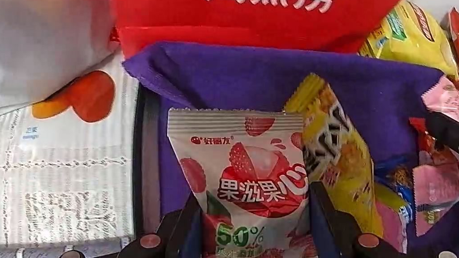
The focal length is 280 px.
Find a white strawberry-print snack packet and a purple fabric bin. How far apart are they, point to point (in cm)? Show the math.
White strawberry-print snack packet: at (250, 188), depth ~ 10.7 cm
Purple fabric bin: at (218, 81), depth ~ 22.2 cm
Gap in the image plane ~ 6.5 cm
Depth gap = 22.2 - 10.7 = 11.5 cm
Total distance = sqrt(gap in the image plane**2 + depth gap**2) = sqrt(6.5**2 + 11.5**2) = 13.2 cm
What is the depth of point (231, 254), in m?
0.10
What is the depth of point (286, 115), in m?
0.13
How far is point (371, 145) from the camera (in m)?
0.24
